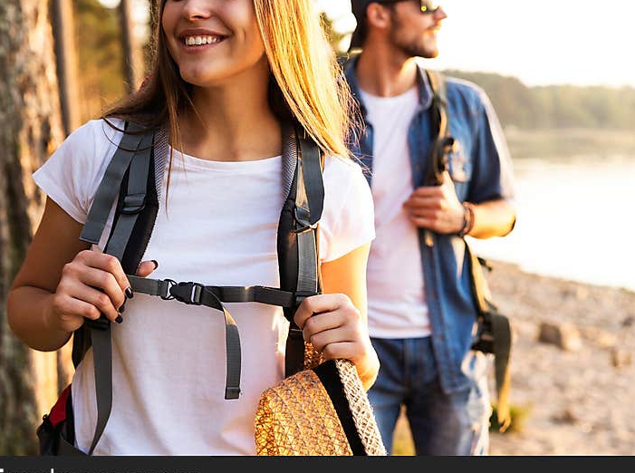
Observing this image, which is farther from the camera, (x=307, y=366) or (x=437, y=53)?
(x=437, y=53)

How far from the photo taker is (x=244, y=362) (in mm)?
1902

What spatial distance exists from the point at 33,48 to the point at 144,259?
267 centimetres

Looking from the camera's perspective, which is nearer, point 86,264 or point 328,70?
point 86,264

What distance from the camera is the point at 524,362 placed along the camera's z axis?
10.5 meters

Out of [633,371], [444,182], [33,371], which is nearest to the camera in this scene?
[444,182]

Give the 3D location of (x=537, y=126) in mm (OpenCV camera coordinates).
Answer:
(8528, -4265, 33595)

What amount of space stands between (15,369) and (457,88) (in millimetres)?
2567

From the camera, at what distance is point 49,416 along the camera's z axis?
2.01 meters

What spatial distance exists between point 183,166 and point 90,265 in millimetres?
350

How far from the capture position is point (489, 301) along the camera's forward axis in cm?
346

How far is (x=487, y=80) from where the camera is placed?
659 cm

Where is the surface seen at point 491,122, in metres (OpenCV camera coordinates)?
(0.68, -0.45, 3.41)

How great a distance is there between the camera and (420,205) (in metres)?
3.19

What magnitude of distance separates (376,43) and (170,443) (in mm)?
1998

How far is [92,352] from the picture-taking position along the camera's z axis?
1846 millimetres

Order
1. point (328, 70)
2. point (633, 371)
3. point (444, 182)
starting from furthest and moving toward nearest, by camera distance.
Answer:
1. point (633, 371)
2. point (444, 182)
3. point (328, 70)

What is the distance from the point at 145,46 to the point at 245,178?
0.94m

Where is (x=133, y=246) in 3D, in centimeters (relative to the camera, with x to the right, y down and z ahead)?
(-39, 2, 184)

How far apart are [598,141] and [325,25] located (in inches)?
1425

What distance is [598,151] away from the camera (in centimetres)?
3501

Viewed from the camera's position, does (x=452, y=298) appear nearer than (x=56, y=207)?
No
